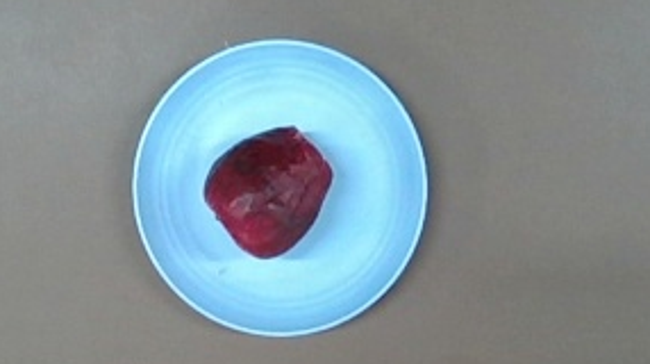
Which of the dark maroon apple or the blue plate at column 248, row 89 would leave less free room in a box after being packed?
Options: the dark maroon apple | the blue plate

the blue plate

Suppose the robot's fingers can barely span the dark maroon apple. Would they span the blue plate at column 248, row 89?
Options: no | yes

no

